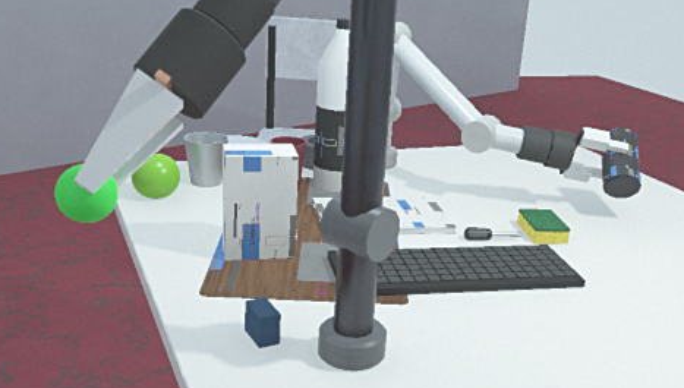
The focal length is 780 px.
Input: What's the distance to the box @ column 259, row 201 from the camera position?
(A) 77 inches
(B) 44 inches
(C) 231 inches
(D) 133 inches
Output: (B) 44 inches
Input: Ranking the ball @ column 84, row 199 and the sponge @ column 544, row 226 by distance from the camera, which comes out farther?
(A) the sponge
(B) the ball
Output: (A) the sponge
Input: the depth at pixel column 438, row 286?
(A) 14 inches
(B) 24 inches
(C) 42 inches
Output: (C) 42 inches
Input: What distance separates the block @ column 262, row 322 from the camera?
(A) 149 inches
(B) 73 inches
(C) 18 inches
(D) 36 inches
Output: (D) 36 inches
